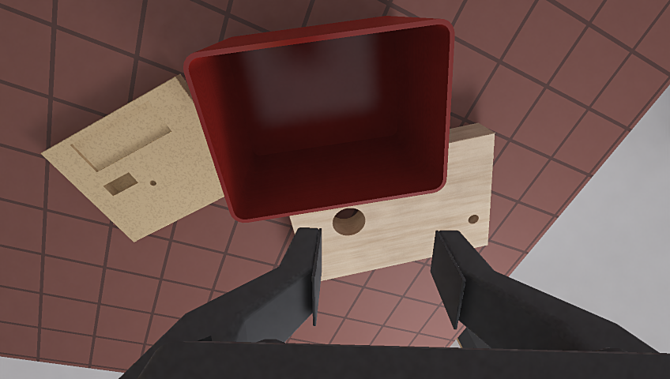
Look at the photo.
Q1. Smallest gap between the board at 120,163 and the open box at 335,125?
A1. approx. 1.3 cm

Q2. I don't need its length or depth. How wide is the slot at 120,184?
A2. approx. 1.2 cm

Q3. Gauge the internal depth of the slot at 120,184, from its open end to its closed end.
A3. approx. 1.0 cm

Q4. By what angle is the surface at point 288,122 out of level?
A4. approx. 0 deg

